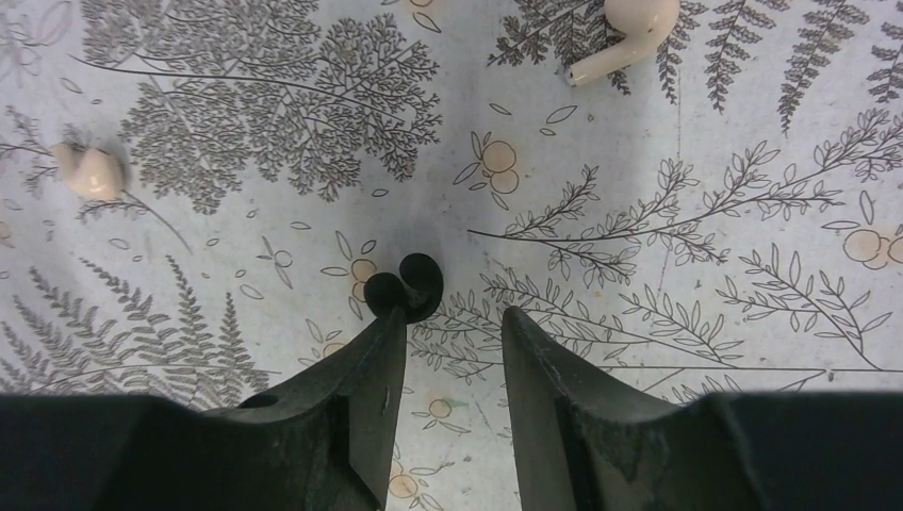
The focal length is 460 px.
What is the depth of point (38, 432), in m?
0.032
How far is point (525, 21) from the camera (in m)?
0.130
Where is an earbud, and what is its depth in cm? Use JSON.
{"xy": [92, 176], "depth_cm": 16.1}
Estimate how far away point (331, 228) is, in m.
0.160
